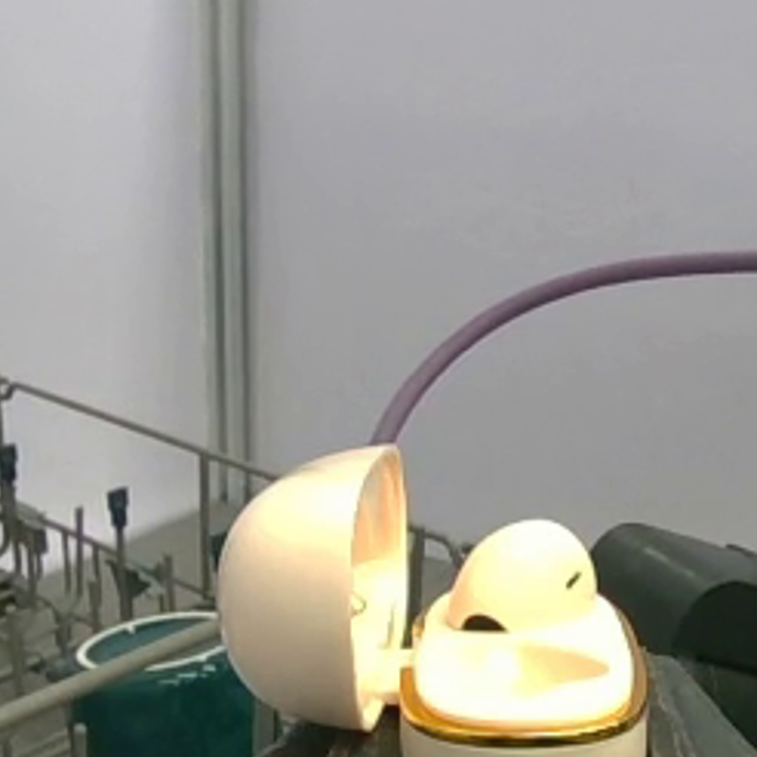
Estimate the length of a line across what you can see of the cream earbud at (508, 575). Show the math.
Physical span ~ 1.4 cm
Edges: (460, 575), (592, 575)
Span in the image = 592 - 460 = 132 px
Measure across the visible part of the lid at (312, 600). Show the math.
Physical span ~ 2.2 cm
Edges: (312, 463), (312, 721)
Span in the image = 721 - 463 = 258 px
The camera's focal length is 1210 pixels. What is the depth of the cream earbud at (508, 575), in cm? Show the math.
Distance from the camera = focal length * physical span / span in the image = 1210 * 1.4 / 132 = 12.8 cm
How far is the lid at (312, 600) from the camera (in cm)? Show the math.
Distance from the camera = focal length * physical span / span in the image = 1210 * 2.2 / 258 = 10.3 cm
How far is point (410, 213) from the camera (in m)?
0.900
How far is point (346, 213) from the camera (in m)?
0.926
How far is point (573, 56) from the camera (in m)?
0.810
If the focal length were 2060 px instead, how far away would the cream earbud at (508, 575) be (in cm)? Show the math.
Distance from the camera = focal length * physical span / span in the image = 2060 * 1.4 / 132 = 21.8 cm
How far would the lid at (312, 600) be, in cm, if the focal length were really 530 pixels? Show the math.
Distance from the camera = focal length * physical span / span in the image = 530 * 2.2 / 258 = 4.5 cm
